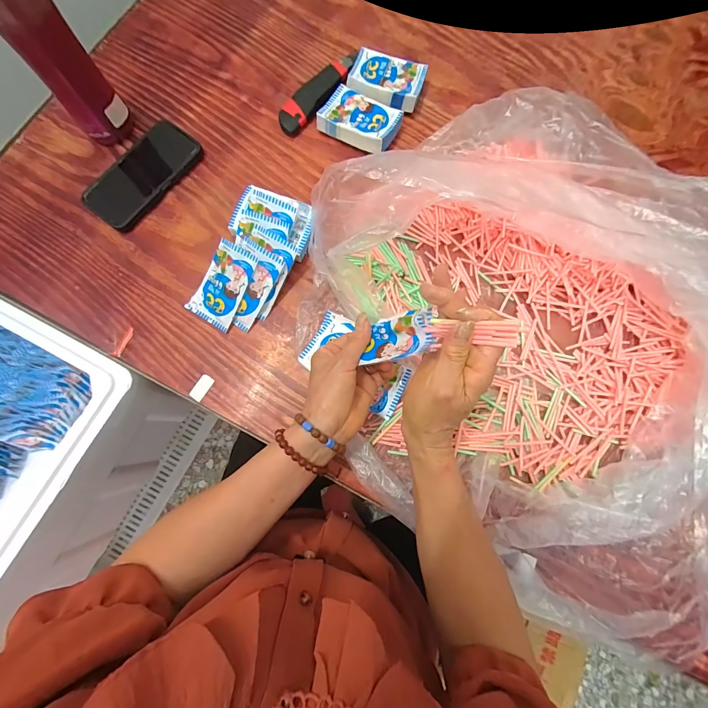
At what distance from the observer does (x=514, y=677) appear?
0.840 feet

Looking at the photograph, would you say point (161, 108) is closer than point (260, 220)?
No

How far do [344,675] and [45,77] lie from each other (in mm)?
660

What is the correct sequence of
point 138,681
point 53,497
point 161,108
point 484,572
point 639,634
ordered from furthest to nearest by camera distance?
1. point 161,108
2. point 53,497
3. point 639,634
4. point 484,572
5. point 138,681

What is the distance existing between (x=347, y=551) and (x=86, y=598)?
24.9 cm

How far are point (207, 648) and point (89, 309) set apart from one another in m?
0.434

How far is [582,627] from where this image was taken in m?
0.345

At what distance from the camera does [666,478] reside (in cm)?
34.5

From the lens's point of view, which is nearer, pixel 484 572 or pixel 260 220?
pixel 484 572

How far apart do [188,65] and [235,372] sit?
1.604 feet

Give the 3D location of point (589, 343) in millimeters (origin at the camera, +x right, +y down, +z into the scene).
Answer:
(303, -14, 440)

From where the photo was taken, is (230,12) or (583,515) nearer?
(583,515)

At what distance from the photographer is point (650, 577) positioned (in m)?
0.370

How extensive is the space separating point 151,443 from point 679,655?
680 mm

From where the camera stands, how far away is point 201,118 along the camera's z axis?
1.660 ft

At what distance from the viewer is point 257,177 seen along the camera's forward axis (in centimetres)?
49.1

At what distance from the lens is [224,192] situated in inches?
19.23

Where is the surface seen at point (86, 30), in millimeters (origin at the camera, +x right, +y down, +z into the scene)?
(-426, -515, 545)

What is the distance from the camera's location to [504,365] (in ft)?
1.411

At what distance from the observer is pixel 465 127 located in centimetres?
44.9

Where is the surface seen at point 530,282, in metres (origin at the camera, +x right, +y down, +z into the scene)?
(0.229, -0.093, 0.444)

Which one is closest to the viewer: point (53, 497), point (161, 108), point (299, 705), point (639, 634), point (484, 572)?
point (299, 705)

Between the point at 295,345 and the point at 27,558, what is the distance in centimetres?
39.4
